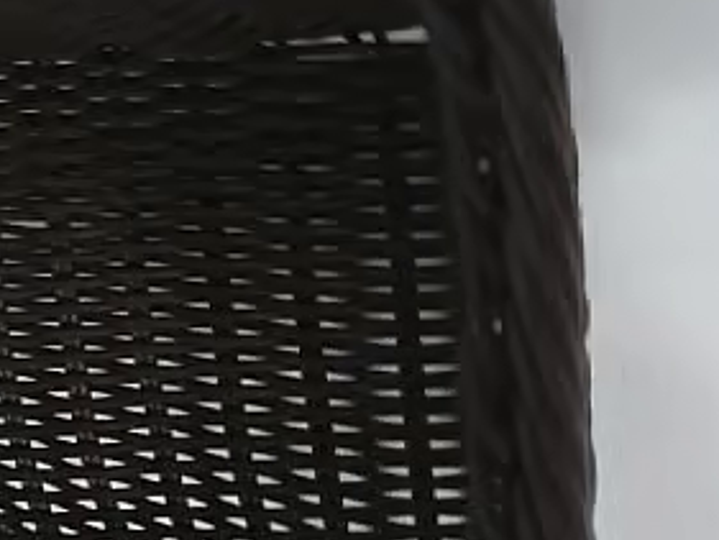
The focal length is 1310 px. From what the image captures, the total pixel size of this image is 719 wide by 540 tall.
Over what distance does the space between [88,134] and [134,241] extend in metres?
0.028

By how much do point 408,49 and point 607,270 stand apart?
0.072m

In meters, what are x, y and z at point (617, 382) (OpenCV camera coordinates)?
(0.063, 0.028, 0.316)

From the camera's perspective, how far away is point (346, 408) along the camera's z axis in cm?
31.7

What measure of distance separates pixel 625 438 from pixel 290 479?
83 millimetres

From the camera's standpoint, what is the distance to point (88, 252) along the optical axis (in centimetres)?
33.9

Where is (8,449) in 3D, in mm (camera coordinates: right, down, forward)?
(-92, 48, 356)

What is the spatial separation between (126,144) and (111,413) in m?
0.069

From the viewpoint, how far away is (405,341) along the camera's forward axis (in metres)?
0.309

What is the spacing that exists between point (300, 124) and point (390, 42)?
29mm

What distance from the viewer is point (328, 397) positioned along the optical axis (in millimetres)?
319

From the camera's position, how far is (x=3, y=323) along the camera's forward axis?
35.2 centimetres

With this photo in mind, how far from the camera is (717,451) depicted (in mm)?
308

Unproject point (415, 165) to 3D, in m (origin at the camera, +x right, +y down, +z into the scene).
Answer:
(0.013, -0.024, 0.301)

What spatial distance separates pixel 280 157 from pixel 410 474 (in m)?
0.082

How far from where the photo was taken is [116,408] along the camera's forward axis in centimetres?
34.1

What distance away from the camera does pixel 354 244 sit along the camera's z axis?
12.22 inches

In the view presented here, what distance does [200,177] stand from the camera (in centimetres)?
32.2
